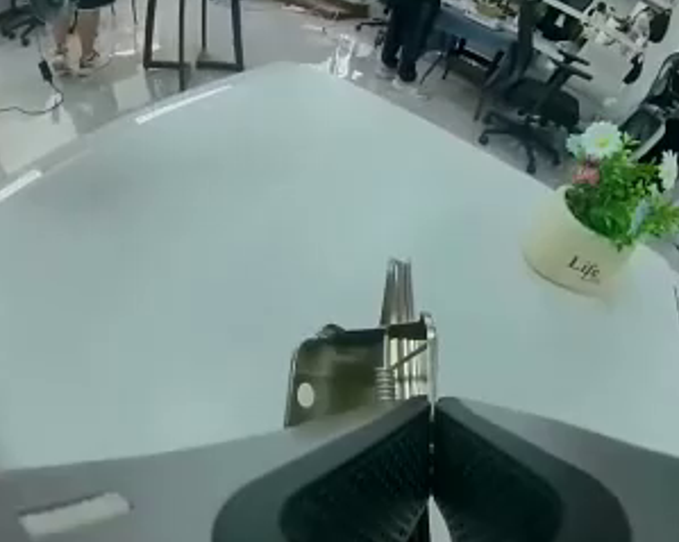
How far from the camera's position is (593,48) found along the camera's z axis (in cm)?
175.3

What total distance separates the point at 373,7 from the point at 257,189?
437.3cm

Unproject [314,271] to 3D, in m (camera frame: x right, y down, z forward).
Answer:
(-0.022, 0.000, 0.309)

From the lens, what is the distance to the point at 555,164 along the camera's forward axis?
2.044 metres

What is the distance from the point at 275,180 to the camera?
1.220 ft

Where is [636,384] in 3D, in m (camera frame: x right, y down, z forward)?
(0.292, 0.128, 0.262)

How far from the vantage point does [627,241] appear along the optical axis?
0.255 meters

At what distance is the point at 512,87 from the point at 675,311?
6.477 feet

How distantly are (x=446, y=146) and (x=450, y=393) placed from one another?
0.368 meters

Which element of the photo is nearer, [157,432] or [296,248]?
[157,432]

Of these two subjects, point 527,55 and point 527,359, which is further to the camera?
point 527,55

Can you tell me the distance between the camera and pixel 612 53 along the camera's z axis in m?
1.695

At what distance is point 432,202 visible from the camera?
38.8 cm

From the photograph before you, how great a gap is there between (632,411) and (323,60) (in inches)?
117.65

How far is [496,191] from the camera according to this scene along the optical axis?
422 mm

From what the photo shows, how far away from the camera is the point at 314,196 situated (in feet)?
1.200

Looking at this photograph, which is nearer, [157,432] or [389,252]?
[157,432]

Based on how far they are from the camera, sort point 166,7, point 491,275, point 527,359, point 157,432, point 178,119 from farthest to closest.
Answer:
1. point 166,7
2. point 178,119
3. point 491,275
4. point 527,359
5. point 157,432

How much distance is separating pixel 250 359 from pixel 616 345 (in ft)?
1.164

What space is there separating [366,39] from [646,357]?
3.666 m

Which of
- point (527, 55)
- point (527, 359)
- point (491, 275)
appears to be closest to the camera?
point (527, 359)

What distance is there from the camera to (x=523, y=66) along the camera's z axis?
168.6cm

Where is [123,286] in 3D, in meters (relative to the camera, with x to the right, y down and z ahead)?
(-0.175, 0.015, 0.275)
